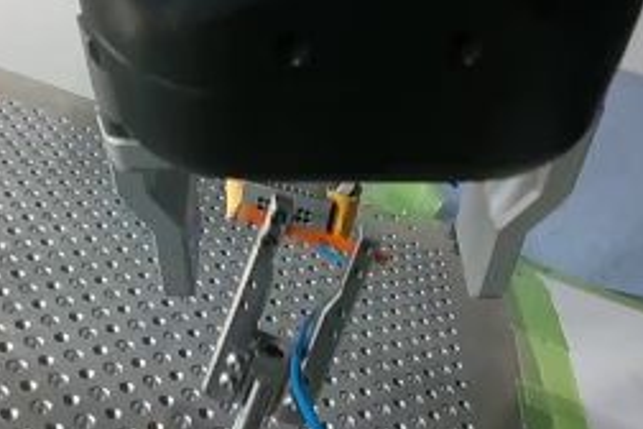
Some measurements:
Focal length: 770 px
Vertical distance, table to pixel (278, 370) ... 0.118 m.
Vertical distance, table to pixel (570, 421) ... 0.000 m.
